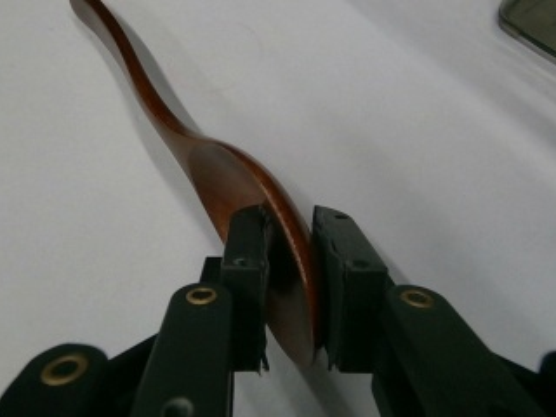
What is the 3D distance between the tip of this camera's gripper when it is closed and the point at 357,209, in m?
0.026

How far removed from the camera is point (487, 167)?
12.4 centimetres

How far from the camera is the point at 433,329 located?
62mm

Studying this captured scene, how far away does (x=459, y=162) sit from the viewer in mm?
125

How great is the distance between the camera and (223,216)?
0.097m

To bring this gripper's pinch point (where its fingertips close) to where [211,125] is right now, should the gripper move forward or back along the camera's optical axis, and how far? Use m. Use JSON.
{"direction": "forward", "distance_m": 0.025}

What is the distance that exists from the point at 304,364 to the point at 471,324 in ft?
0.152

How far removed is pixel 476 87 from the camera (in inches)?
5.40

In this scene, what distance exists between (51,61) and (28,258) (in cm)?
9.1

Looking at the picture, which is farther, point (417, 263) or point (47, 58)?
point (47, 58)

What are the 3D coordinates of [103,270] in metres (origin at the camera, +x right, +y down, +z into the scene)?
(-0.056, 0.020, 0.117)

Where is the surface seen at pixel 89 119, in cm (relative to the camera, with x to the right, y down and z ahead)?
(-7.4, -3.5, 14.3)

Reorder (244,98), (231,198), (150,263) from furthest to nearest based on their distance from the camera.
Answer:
(244,98) > (150,263) > (231,198)

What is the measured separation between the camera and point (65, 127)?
0.466 feet

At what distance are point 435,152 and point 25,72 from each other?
16.9 cm

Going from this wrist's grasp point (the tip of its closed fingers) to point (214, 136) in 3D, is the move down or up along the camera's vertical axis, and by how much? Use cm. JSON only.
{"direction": "up", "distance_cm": 3.3}

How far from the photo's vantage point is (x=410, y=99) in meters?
0.137

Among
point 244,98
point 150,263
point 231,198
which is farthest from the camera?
point 244,98

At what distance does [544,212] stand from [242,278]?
98mm

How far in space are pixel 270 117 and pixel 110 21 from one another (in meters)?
0.088

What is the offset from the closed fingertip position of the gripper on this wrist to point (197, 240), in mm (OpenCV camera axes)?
(-26, 4, 5)

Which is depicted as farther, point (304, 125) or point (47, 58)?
point (47, 58)

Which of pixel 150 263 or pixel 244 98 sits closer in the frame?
pixel 150 263

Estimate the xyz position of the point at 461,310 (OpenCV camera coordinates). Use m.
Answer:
(0.050, 0.028, 0.106)

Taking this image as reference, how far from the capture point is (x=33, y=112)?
147 millimetres

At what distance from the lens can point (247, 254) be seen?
0.241 ft

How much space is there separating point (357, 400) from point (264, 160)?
0.077m
